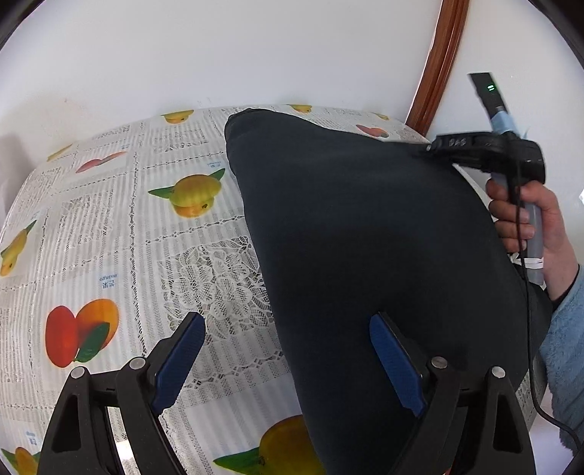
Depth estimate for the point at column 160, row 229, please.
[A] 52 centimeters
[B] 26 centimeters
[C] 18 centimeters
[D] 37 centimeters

[C]

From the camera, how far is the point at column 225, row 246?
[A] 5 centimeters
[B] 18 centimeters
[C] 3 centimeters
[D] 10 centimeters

[B]

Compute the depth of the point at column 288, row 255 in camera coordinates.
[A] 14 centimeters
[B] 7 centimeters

[A]

